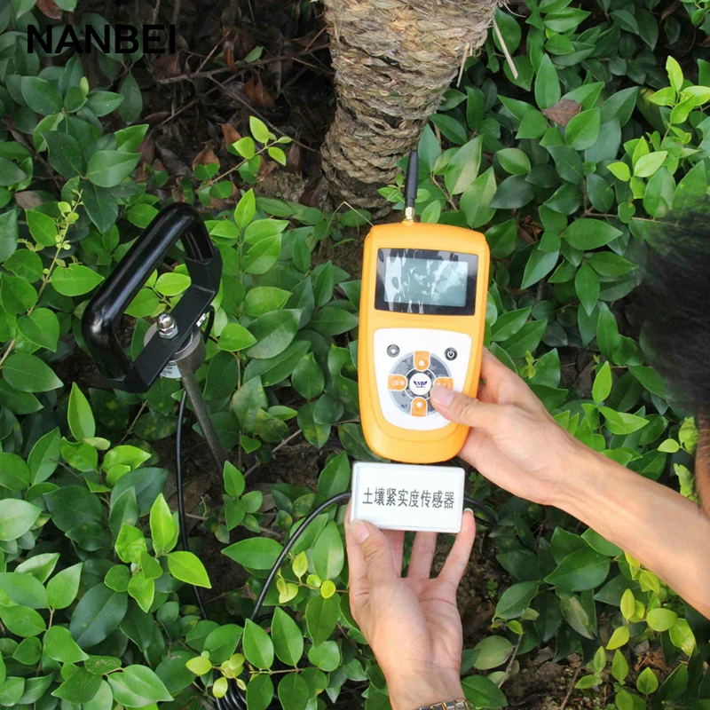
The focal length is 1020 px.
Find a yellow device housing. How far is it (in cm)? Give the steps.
Pixel: (436, 336)
Endpoints: (407, 462), (427, 224)
Span in the image = sqrt((427 - 407)**2 + (462 - 224)**2) = 239 px
Physical span ~ 22.0 cm
Distance = focal length * physical span / span in the image = 1020 * 22.0 / 239 = 93.9 cm
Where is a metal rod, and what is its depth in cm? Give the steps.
Pixel: (201, 414)
Endpoints: (178, 360), (223, 469)
Span in the image = sqrt((223 - 178)**2 + (469 - 360)**2) = 118 px
Physical span ~ 10.2 cm
Distance = focal length * physical span / span in the image = 1020 * 10.2 / 118 = 88.2 cm
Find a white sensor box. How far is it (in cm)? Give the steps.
Pixel: (408, 496)
Endpoints: (352, 491), (462, 501)
Span in the image = sqrt((462 - 352)**2 + (501 - 491)**2) = 110 px
Physical span ~ 9.9 cm
Distance = focal length * physical span / span in the image = 1020 * 9.9 / 110 = 91.8 cm
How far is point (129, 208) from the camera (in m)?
1.065
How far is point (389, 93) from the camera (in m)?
1.033
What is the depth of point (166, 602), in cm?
92.7
